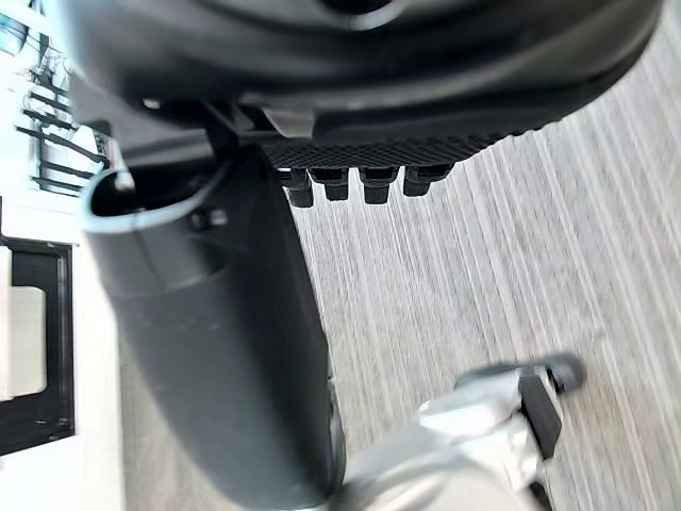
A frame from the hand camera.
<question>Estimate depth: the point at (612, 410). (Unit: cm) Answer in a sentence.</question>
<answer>From where the picture was taken, the point at (612, 410) is about 48.9cm away.</answer>
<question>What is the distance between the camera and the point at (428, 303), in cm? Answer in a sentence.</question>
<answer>The point at (428, 303) lies at roughly 63.7cm from the camera.</answer>
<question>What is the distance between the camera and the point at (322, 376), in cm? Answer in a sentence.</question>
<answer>Relative to the camera, the point at (322, 376) sits at a depth of 7.1cm.</answer>
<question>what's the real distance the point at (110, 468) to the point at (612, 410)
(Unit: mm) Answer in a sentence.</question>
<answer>Measured point to point, the point at (110, 468) and the point at (612, 410) are 1242mm apart.</answer>
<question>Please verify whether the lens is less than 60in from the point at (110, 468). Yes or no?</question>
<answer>yes</answer>
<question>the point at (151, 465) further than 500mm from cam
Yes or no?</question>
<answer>yes</answer>
